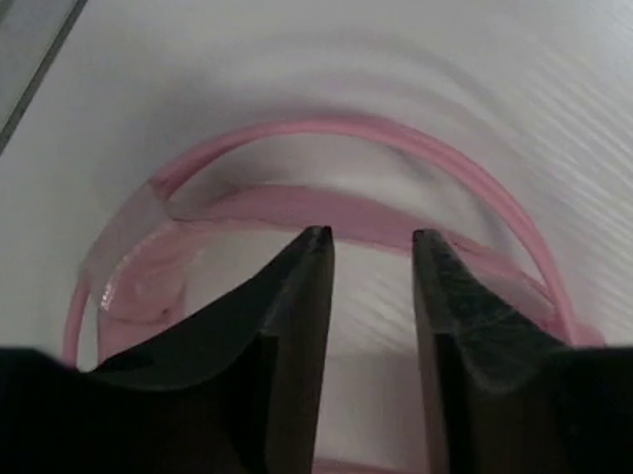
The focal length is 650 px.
The lateral offset of the pink headband near (135, 267) from the gripper fingertips is 8 cm to the left.
The fingertips would draw even with the pink headband near (135, 267) after a forward move of 3 cm.
